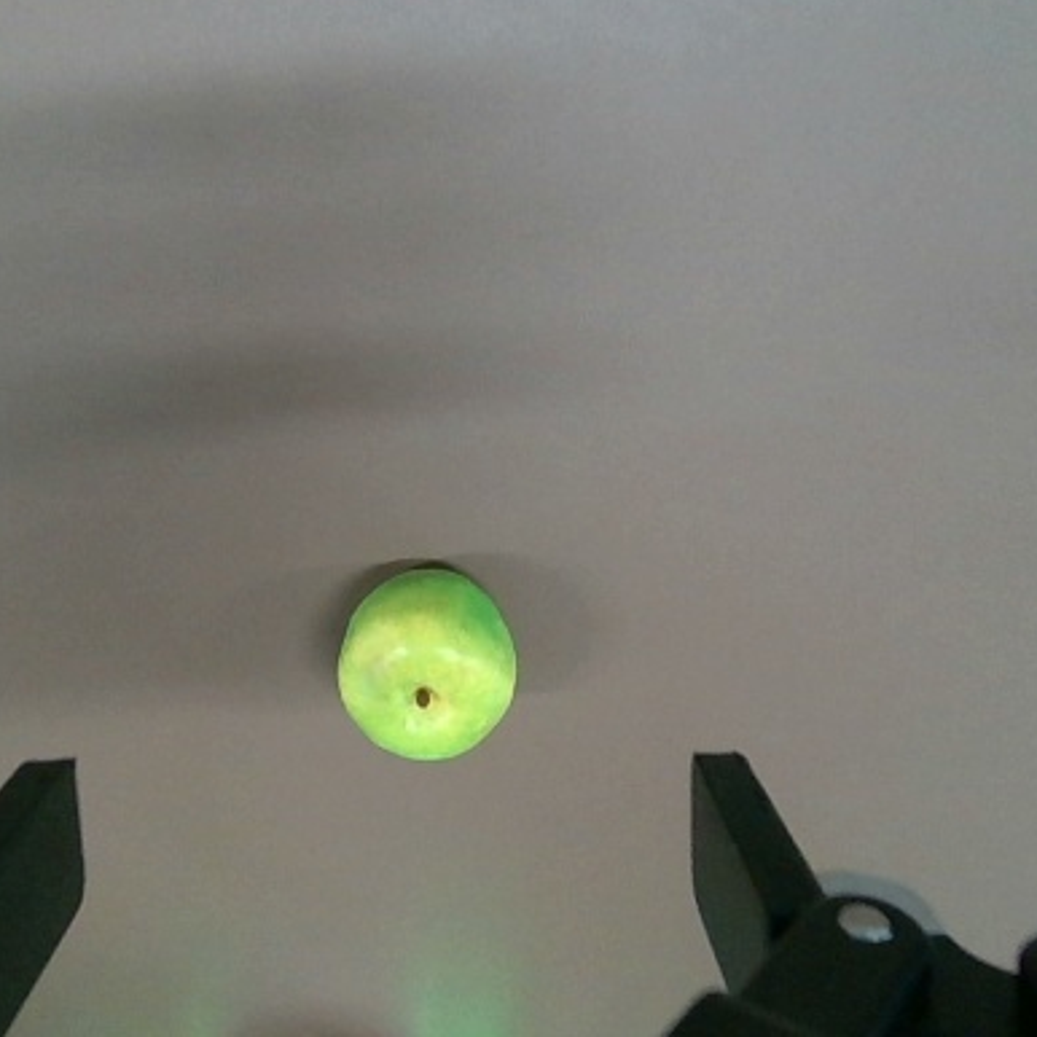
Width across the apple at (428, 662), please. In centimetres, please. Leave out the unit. 8.2
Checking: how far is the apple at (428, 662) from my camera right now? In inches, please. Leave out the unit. 17.7
